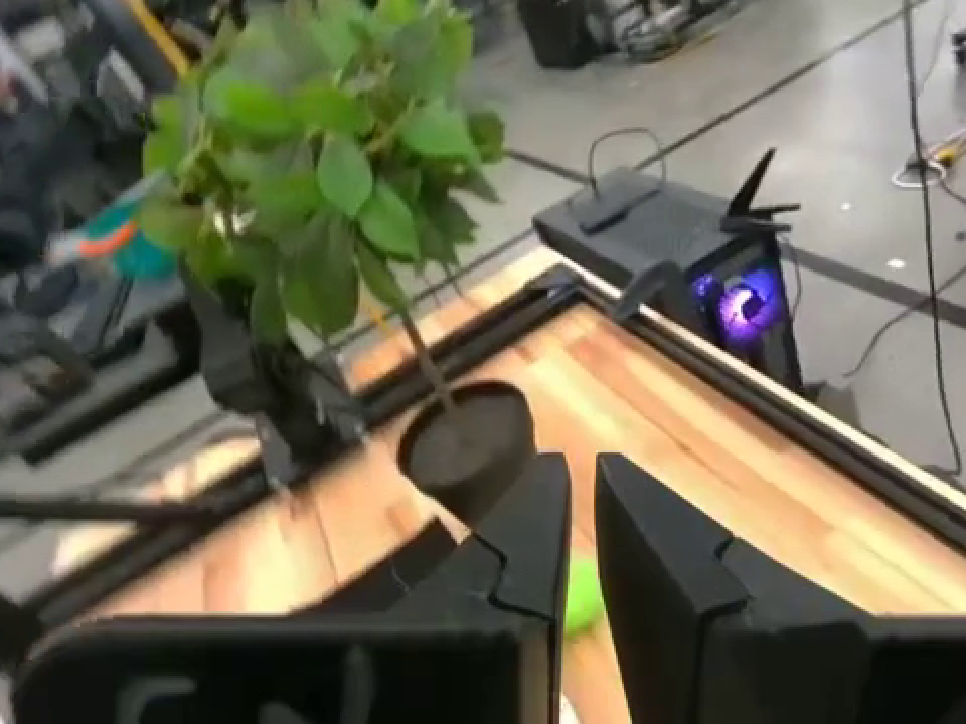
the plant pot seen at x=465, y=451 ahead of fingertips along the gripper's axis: 384 millimeters
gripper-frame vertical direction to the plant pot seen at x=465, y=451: down
